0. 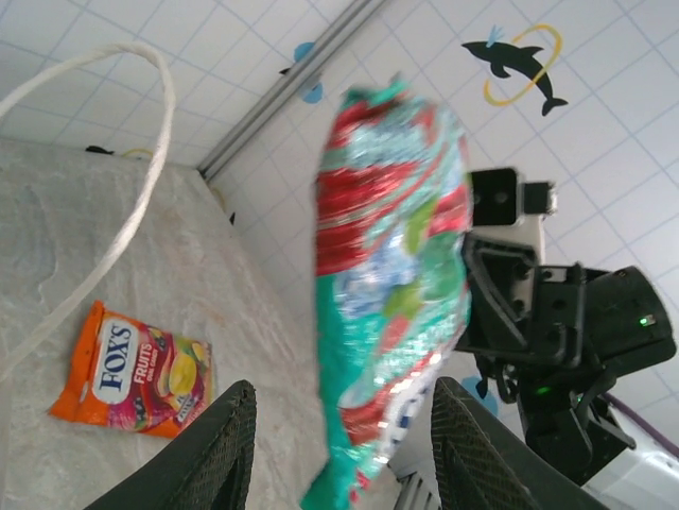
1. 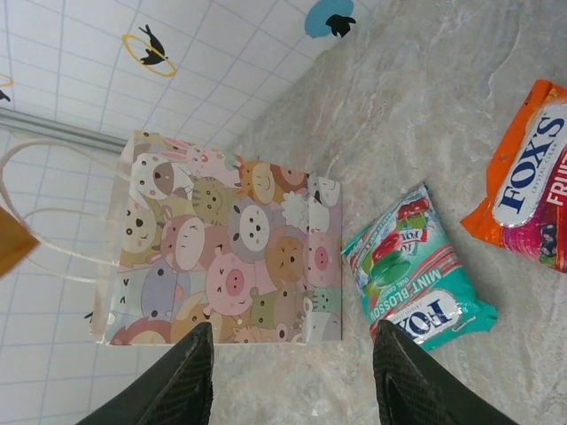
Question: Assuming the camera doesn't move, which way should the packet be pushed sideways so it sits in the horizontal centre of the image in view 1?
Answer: Left.

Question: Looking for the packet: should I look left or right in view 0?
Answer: Left.

